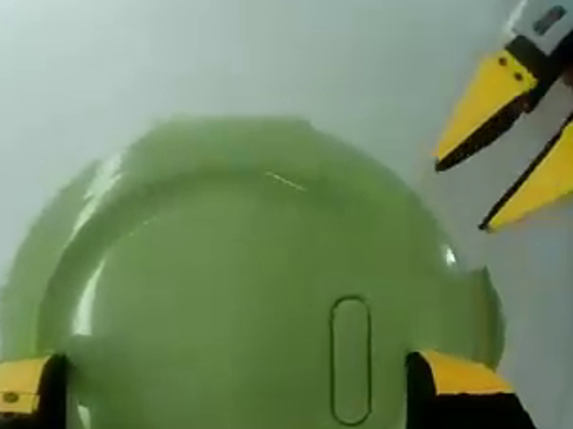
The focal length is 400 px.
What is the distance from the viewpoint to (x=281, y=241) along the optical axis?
124mm

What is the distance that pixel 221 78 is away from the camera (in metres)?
0.213

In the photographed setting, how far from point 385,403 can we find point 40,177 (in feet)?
0.655

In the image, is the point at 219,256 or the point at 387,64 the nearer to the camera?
the point at 219,256

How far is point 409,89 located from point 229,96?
0.358 ft

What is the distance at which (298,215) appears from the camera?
0.413ft

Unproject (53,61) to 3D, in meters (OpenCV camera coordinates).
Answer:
(-0.142, -0.096, 0.203)

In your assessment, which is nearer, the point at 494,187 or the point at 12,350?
the point at 12,350

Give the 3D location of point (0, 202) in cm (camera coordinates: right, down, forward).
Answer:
(-15.9, -0.6, 18.2)

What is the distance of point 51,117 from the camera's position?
0.642 feet

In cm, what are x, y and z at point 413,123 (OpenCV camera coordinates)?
(7.5, -5.3, 22.2)

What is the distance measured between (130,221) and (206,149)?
0.109 feet

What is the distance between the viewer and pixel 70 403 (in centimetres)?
10.3

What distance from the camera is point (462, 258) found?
209mm

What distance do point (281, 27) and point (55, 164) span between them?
6.14 inches

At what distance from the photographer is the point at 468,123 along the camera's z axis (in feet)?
0.448

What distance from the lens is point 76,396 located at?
0.105 metres

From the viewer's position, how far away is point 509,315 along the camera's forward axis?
20.7cm

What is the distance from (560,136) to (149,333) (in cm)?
15.9

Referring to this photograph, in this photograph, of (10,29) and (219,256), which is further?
(10,29)
